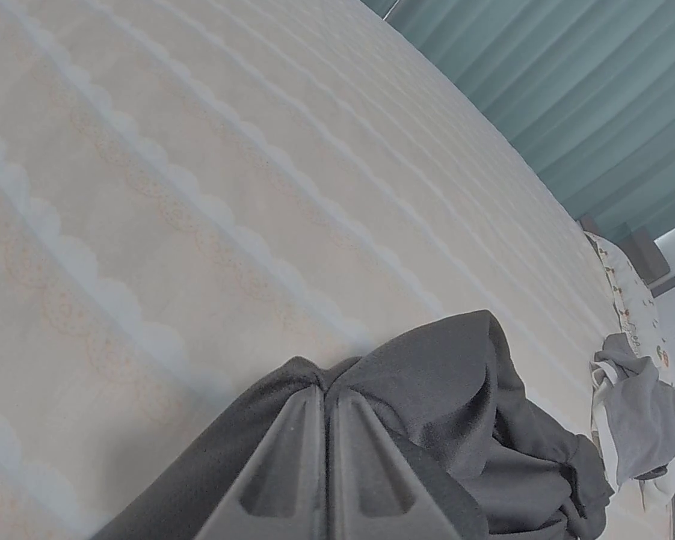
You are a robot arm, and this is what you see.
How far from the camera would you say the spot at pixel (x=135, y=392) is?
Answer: 11.3 centimeters
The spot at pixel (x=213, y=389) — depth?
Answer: 13.3 centimeters
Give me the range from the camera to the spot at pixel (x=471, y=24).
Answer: 97.5 centimeters
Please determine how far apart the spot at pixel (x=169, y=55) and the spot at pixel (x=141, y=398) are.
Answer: 25.5 centimeters
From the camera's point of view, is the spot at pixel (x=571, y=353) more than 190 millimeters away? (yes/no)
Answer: Yes
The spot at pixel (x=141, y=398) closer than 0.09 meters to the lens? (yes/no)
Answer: No
